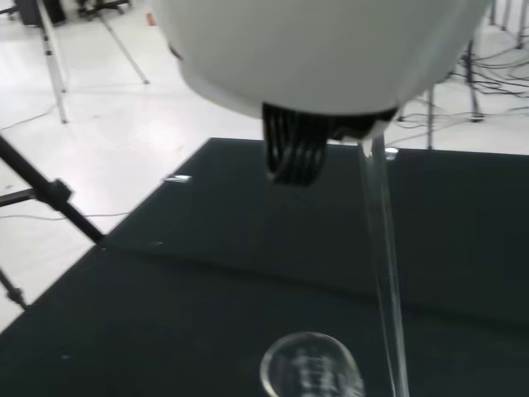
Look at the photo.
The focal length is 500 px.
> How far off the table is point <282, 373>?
0.075m
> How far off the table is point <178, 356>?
0.000m
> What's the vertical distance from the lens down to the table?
0.403m
